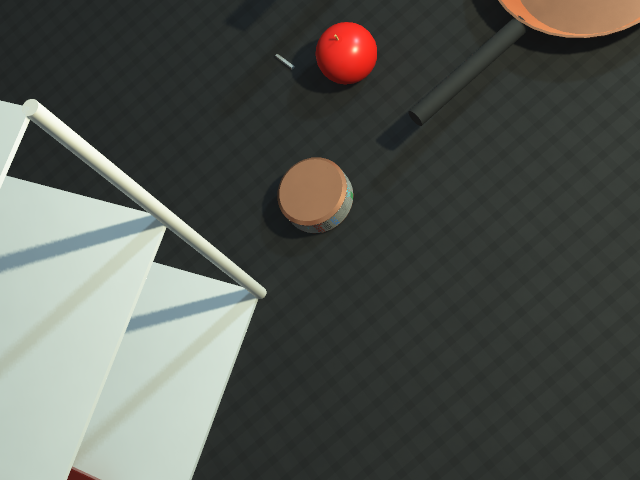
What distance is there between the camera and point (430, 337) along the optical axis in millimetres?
1273

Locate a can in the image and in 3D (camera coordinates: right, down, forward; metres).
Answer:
(315, 195), at (-0.005, -0.051, 1.337)

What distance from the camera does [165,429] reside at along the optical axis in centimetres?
133.0

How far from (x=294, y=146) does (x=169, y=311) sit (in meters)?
0.25

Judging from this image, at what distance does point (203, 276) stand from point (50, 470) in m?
0.37

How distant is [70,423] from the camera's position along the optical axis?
42.79 inches

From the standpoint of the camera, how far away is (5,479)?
108.9 cm

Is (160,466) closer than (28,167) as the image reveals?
Yes

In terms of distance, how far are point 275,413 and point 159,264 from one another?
0.24m

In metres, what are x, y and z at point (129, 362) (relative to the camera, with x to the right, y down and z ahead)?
(-0.226, 0.145, 1.374)

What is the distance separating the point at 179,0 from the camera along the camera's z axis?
153.7 cm

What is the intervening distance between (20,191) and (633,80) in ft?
2.23

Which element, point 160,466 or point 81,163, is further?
point 81,163

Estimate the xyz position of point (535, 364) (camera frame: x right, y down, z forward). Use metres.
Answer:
(0.228, 0.132, 1.227)

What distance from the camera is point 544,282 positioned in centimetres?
125.4

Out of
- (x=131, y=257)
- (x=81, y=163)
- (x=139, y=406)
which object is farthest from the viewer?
(x=81, y=163)

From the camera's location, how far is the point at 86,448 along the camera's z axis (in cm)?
135.4

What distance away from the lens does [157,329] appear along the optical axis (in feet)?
4.52
